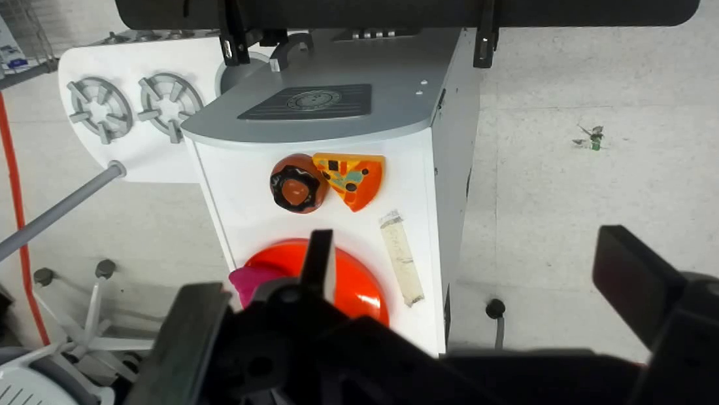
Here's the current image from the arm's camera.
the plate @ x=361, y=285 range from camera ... 53.8 cm
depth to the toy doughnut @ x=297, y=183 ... 46.3 cm
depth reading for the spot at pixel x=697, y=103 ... 108.1 cm
